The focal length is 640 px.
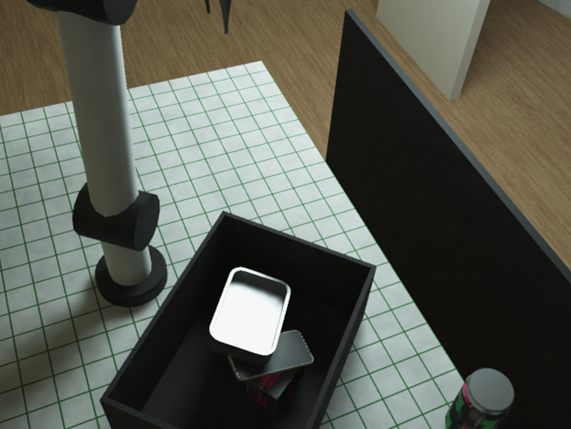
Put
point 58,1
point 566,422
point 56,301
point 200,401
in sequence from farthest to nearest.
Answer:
point 566,422, point 56,301, point 200,401, point 58,1

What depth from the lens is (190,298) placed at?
1152 mm

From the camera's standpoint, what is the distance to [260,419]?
1.104 m

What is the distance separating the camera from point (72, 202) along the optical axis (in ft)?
4.596

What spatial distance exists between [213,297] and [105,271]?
0.213 meters

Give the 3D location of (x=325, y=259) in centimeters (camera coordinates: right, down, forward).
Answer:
(7.3, 8.0, 114.9)

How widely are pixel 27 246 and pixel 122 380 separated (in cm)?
47.9

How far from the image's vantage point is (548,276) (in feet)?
4.098

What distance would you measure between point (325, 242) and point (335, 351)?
0.258 metres

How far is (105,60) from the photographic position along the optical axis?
2.890 feet

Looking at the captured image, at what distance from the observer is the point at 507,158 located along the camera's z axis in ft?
8.612

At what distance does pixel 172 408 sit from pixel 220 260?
287 millimetres

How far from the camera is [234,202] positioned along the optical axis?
1.422 m

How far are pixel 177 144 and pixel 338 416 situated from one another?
751 millimetres

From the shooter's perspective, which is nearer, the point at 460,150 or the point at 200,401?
the point at 200,401

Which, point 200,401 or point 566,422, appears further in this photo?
point 566,422

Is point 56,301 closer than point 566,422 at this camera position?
Yes

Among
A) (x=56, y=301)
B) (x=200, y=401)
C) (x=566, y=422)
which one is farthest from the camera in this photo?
(x=566, y=422)

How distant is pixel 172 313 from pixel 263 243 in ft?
0.710

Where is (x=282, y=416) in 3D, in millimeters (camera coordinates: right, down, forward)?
(-5, 349, 1108)

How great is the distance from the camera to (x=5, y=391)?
3.679ft

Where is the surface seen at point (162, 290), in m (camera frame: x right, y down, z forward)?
(-0.241, 0.150, 1.266)

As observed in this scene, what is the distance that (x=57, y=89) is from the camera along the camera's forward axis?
2.766m
